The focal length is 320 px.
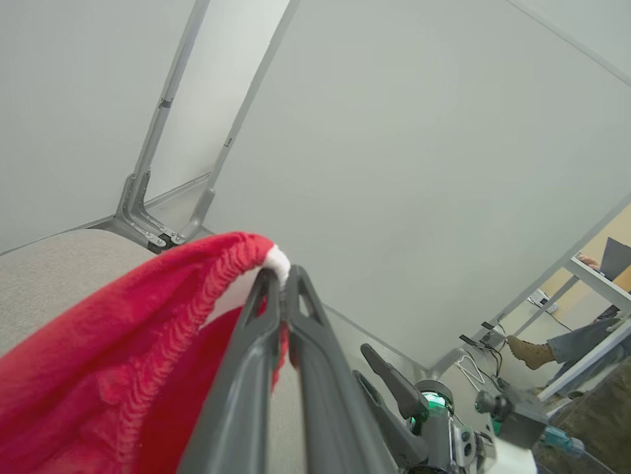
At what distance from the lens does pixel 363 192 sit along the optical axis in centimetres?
82.0

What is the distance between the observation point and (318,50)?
2.410ft

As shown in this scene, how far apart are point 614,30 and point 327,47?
0.588 m

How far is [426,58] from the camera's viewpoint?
716 millimetres

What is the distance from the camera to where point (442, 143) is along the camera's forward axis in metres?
0.765

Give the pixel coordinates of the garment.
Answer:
[85, 368]

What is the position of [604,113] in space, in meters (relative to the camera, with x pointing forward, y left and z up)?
(0.714, -0.617, 0.263)

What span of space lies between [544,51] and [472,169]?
10.42 inches

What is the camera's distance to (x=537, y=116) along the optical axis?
730 mm

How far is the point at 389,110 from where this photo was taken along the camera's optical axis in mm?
755

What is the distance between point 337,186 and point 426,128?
239 mm

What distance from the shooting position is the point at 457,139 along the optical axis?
29.88 inches

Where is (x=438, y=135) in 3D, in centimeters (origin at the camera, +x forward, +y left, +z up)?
(76.0, -28.1, 22.9)

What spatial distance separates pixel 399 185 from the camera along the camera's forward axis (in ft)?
2.638

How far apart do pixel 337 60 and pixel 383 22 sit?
4.64 inches
